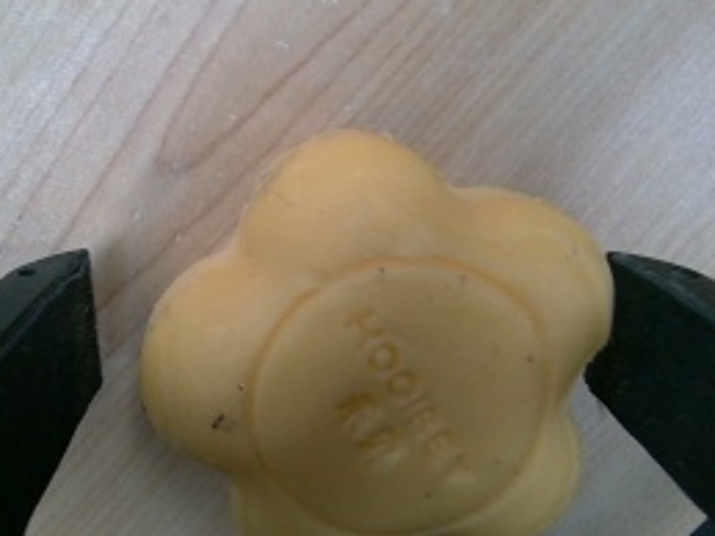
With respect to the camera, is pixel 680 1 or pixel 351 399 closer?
pixel 351 399

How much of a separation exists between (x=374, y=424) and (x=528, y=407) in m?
0.02

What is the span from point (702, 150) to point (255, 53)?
7.9 cm

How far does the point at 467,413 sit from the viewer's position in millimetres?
77

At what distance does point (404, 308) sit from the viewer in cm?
7.3

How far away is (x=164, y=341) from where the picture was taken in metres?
0.07

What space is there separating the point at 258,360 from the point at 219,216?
37 millimetres

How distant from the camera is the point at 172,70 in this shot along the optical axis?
9.3 centimetres

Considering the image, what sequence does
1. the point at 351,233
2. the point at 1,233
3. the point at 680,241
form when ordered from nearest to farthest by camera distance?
the point at 351,233 < the point at 1,233 < the point at 680,241

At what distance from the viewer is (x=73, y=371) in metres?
0.08

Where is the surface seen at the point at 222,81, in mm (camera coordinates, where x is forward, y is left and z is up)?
(95, 22, 30)

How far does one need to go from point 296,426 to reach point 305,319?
0.045 ft

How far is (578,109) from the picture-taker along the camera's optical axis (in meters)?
0.11

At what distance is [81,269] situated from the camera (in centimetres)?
8.3

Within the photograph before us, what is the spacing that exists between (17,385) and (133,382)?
41 mm

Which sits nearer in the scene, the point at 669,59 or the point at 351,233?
the point at 351,233

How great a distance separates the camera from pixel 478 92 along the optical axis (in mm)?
103

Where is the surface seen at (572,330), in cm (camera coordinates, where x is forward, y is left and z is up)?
(7.9, -2.6, -0.8)

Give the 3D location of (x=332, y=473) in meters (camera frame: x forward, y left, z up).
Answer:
(0.076, 0.003, -0.026)

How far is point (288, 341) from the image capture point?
0.07 metres

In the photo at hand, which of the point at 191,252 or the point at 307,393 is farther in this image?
the point at 191,252

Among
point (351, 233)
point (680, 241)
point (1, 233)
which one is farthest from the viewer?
point (680, 241)
